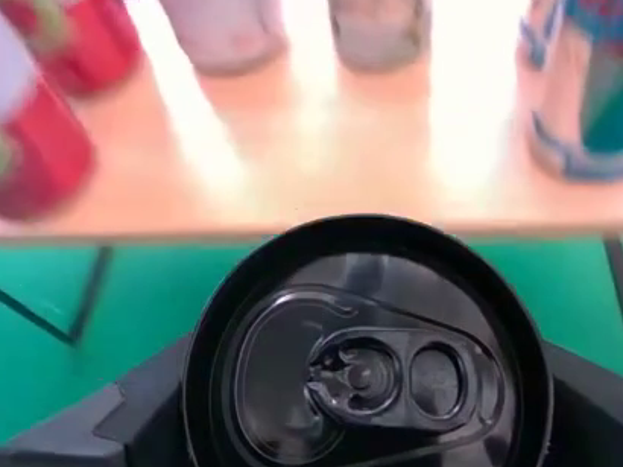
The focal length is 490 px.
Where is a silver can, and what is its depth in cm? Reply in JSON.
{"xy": [380, 19], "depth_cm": 24.3}
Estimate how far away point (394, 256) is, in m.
0.095
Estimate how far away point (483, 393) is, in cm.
8.5
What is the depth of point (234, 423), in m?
0.084
